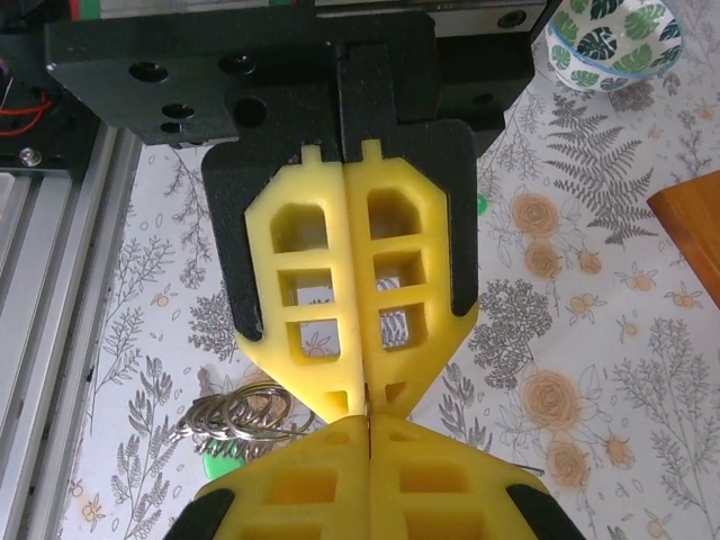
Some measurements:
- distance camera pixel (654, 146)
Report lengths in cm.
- 40.0 centimeters
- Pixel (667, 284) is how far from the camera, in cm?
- 34.7 centimeters
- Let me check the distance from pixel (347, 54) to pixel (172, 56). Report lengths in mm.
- 31 millimeters
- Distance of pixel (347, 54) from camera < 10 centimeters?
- yes
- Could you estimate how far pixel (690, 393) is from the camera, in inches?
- 12.4 inches
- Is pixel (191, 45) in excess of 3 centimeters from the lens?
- yes
